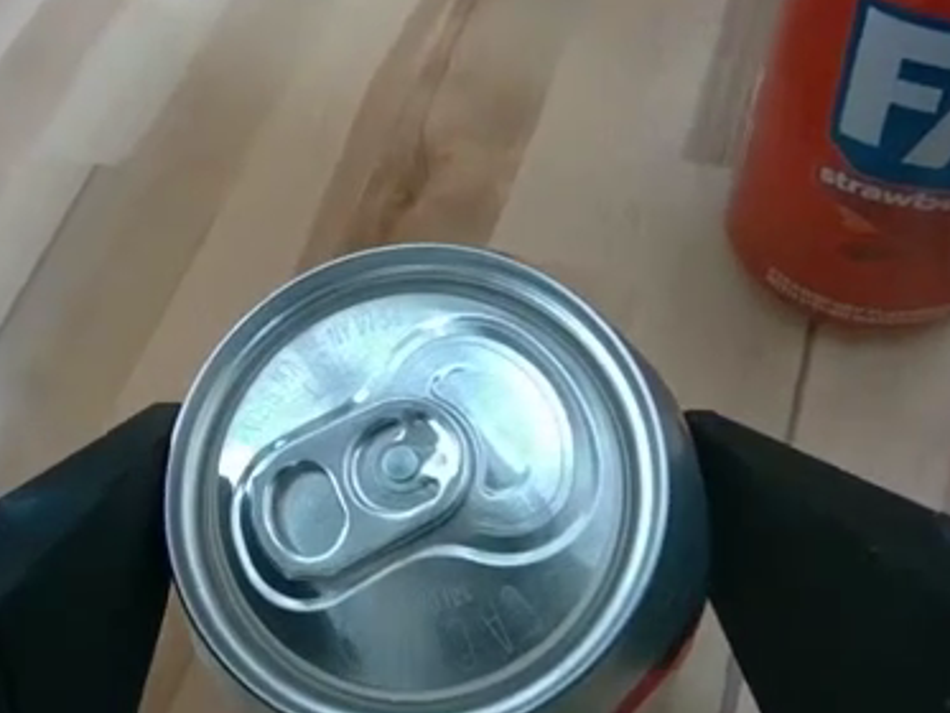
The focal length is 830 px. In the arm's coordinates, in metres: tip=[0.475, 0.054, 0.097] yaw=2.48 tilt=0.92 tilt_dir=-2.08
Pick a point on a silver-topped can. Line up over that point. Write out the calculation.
Silver-topped can: at (416, 502)
Going straight down, the gripper lands at: (435, 443)
Gap right in the image ≈ 0.000 m
Gap up in the image ≈ -0.015 m
Image right, in the arm's axes = (cos(yaw), sin(yaw)) = (cos(2.48), sin(2.48)) = (-0.789, 0.614)
Image up, in the arm's axes = (-sin(yaw), cos(yaw)) = (-0.614, -0.789)
Move = gap right * image right + gap up * image up = 0.000 * (-0.789, 0.614) + (-0.015) * (-0.614, -0.789) = (0.009, 0.012) m
Goal = tip + move = (0.475, 0.054) + (0.009, 0.012) = (0.484, 0.066) m
Length of the move = sqrt(0.009^2 + 0.012^2) = 0.015 m
Lined up to begin with (within 0.02 m)? 0.015 < 0.02, so yes
